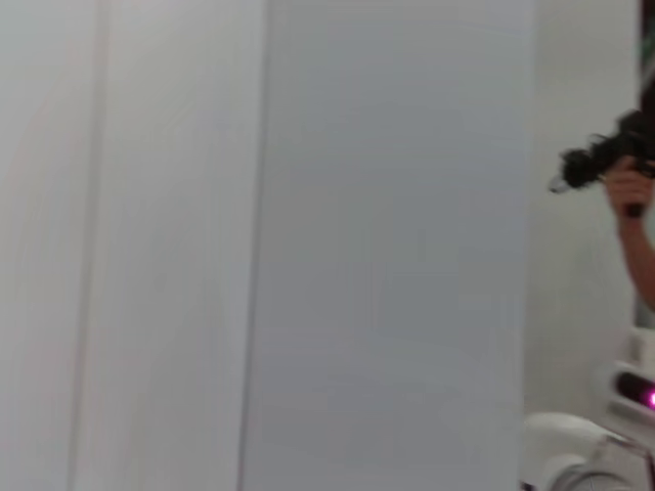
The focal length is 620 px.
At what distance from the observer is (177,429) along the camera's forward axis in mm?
711

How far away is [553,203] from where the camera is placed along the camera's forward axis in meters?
1.904

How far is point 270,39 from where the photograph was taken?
961 millimetres

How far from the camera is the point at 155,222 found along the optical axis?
65.3 cm

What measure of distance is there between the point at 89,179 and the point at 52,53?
107 mm

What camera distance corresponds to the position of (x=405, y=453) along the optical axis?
0.856 m

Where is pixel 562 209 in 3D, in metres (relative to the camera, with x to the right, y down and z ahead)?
(0.729, -0.119, 1.898)

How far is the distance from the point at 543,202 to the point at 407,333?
47.09 inches

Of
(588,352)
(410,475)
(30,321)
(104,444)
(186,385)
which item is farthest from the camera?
(588,352)

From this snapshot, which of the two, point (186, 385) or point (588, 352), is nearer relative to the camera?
point (186, 385)

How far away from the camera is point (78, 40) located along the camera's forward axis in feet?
1.746

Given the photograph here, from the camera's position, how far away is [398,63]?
922mm

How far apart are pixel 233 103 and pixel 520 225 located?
1.405 ft

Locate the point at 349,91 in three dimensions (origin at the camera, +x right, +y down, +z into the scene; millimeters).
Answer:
(43, -235, 933)

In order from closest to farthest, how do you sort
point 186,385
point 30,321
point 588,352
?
1. point 30,321
2. point 186,385
3. point 588,352

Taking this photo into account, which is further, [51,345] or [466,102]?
[466,102]

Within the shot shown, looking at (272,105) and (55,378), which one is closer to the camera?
(55,378)

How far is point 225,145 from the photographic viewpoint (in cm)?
81.6

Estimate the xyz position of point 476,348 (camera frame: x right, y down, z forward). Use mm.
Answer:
(214, 138, 860)

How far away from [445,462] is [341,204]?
1.270 feet

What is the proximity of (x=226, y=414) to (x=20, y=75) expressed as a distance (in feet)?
1.697

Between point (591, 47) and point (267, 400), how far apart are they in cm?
162.1

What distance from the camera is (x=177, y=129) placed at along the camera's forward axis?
27.32 inches
